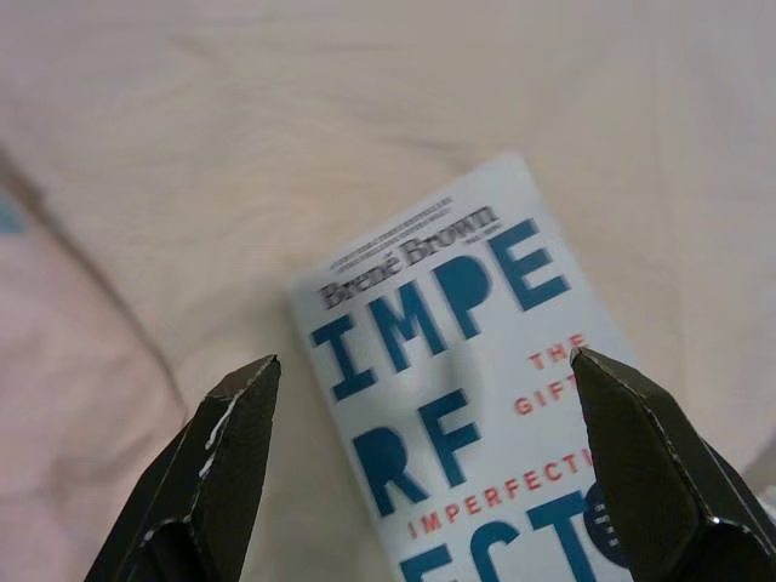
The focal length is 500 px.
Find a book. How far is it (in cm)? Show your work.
Location: (443, 324)
Endpoints: (347, 453), (626, 344)
Apparent size = √((626 − 347)² + (453 − 344)²) = 300 px
Real size ≈ 14.1 cm
Distance from the camera = focal length × real size ÷ apparent size = 500 × 14.1 ÷ 300 = 23.5 cm
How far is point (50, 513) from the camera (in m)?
0.230
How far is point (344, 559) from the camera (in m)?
0.227
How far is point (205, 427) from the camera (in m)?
0.081
